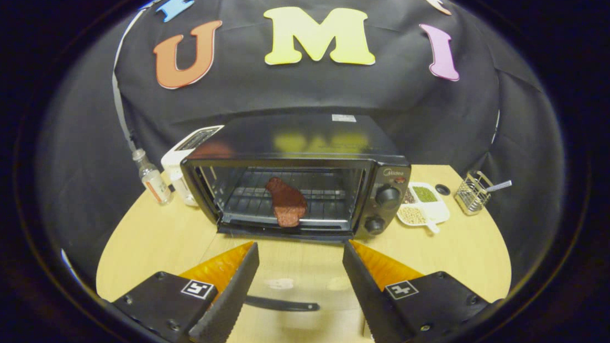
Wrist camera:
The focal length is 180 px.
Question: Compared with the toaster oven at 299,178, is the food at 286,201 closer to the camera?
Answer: yes

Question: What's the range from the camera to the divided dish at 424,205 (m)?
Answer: 0.36 m

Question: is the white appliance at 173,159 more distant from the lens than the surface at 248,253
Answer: yes

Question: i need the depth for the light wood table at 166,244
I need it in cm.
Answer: 28 cm

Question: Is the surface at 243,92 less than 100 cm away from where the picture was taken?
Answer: yes

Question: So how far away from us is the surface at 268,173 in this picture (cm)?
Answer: 46 cm

